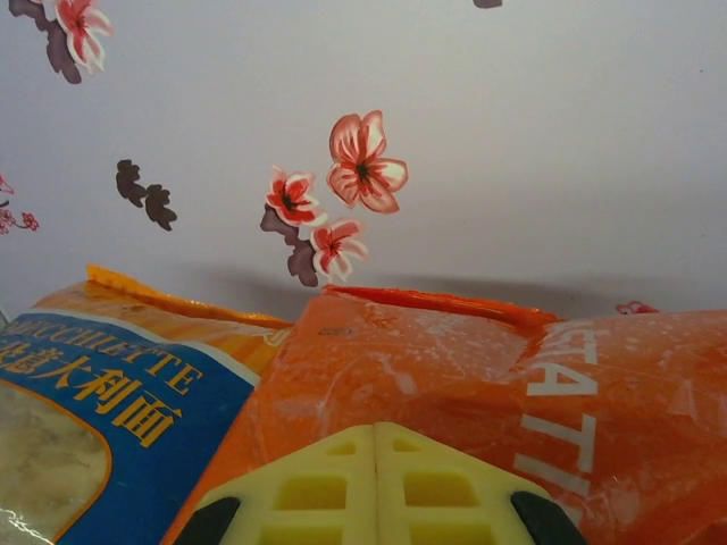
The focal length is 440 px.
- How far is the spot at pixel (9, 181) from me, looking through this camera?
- 420 mm
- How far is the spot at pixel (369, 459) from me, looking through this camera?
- 74 mm
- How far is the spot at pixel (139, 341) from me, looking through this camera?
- 179 mm
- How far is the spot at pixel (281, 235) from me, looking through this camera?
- 349 mm
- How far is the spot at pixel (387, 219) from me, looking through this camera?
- 311 mm
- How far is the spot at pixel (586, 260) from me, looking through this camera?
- 278 mm
